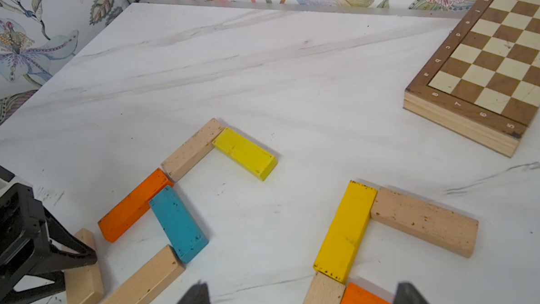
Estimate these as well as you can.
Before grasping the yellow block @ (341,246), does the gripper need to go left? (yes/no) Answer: no
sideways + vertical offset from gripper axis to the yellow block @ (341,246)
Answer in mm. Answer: 37 mm right, then 129 mm down
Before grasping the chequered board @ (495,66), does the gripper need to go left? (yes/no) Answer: no
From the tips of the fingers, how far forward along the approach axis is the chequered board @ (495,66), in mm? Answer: 276 mm
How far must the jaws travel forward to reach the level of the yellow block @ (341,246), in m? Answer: 0.146 m
